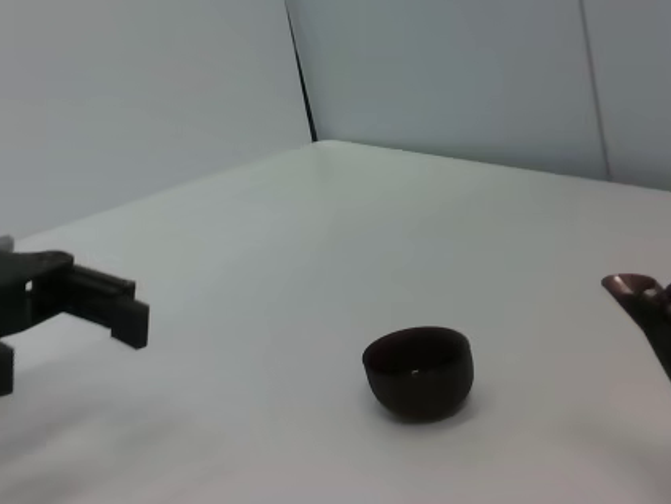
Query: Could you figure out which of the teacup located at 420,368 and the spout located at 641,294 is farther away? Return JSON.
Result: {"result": "teacup"}
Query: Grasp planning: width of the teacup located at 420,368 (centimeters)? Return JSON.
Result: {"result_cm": 4.9}
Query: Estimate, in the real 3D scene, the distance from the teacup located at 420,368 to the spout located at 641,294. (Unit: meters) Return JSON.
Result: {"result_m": 0.190}
